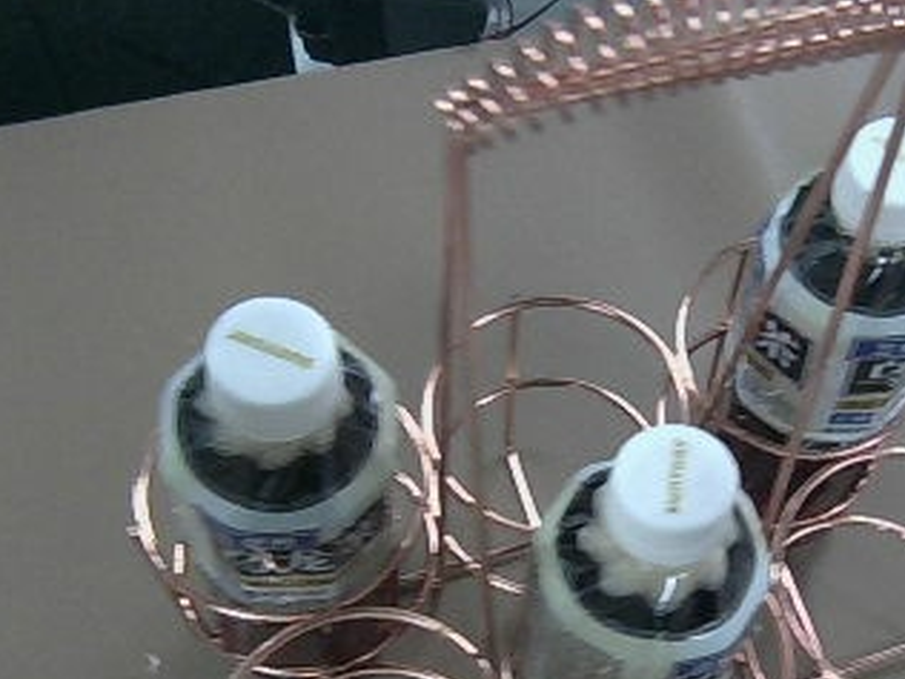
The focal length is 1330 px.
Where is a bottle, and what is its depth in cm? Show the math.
Pixel: (282, 422)
Endpoints: (158, 453), (393, 459)
Size in pixels = √((393 − 158)² + (459 − 453)²) = 235 px
Real size ≈ 5.8 cm
Depth = focal length × real size / size in pixels = 1330 × 5.8 / 235 = 32.8 cm
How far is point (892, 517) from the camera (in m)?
0.554
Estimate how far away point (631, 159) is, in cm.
61.1
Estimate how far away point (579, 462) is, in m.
0.548
